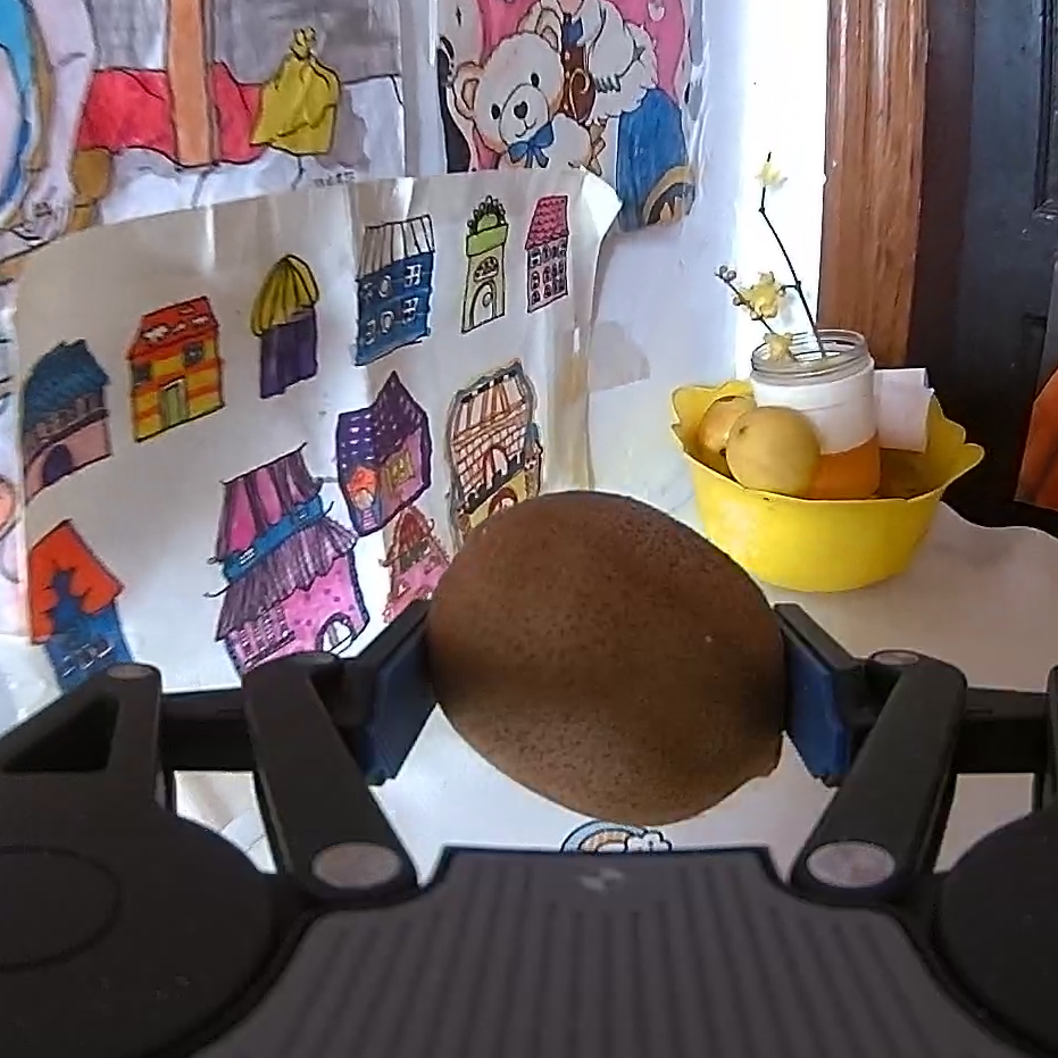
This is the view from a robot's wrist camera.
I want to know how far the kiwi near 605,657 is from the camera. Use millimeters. 114 millimeters.
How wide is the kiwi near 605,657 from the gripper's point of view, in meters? 0.059 meters.
